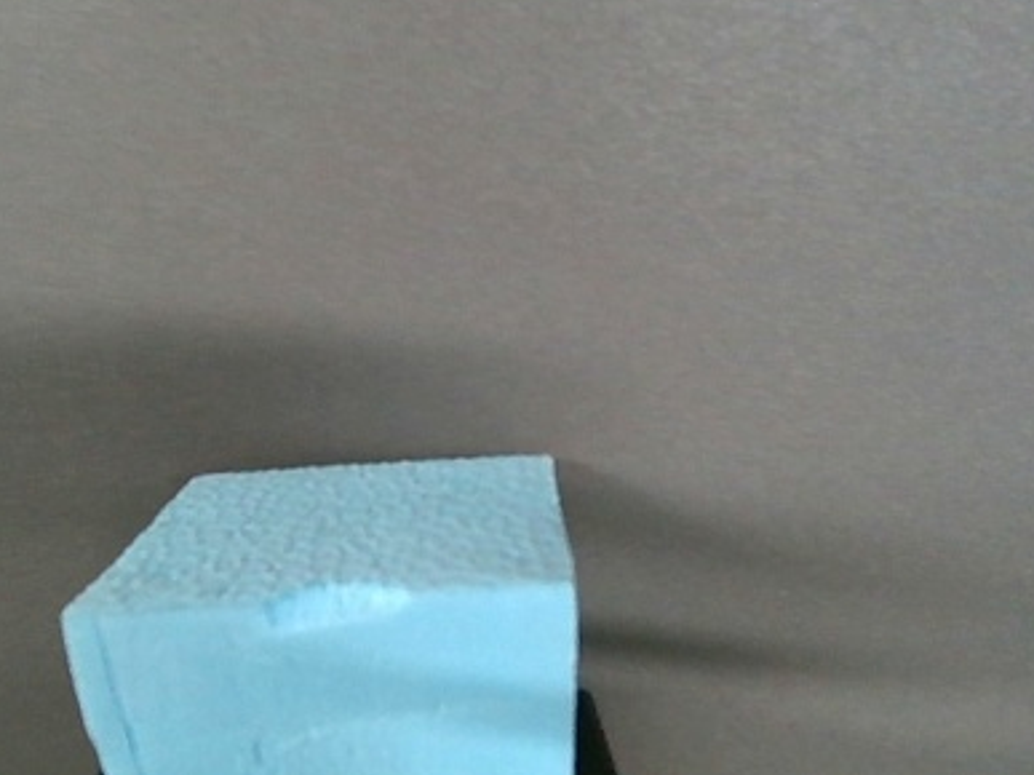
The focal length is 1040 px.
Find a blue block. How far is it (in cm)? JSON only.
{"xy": [324, 661], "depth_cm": 10.8}
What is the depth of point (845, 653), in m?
0.175
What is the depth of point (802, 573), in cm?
17.3
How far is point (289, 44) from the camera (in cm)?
16.3
